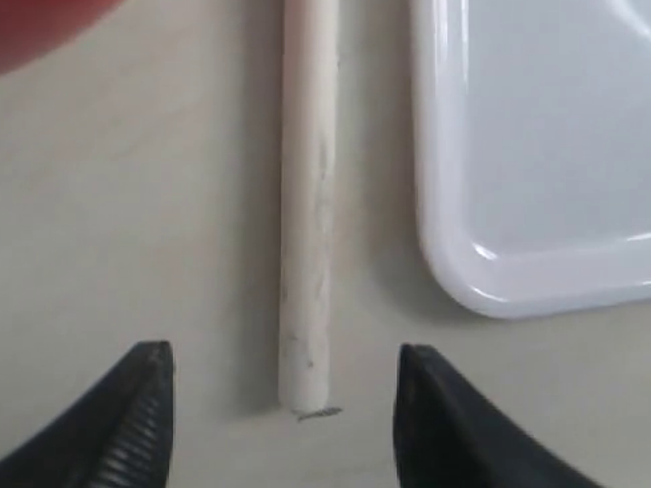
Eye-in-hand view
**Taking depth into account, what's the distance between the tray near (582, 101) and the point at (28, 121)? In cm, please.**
15.0 cm

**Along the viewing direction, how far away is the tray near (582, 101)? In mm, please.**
190 mm

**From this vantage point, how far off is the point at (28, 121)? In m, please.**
0.159 m

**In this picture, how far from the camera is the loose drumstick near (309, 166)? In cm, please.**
17.5 cm

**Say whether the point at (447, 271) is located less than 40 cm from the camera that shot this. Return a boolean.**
true

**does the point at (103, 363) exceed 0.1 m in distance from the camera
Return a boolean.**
true

